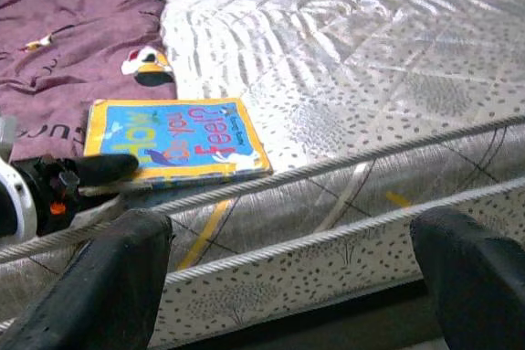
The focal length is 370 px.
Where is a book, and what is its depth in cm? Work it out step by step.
Position in the image: (184, 143)
Endpoints: (85, 145), (260, 143)
Size in pixels = √((260 − 85)² + (145 − 143)²) = 175 px
True size ≈ 19.0 cm
Depth = focal length × true size / size in pixels = 370 × 19.0 / 175 = 40.2 cm
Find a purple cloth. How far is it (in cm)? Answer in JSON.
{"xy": [98, 21], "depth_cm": 77.4}
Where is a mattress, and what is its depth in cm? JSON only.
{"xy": [400, 99], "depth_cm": 44.2}
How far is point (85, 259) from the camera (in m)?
0.066
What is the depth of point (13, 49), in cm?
74.6
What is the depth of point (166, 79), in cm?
55.4
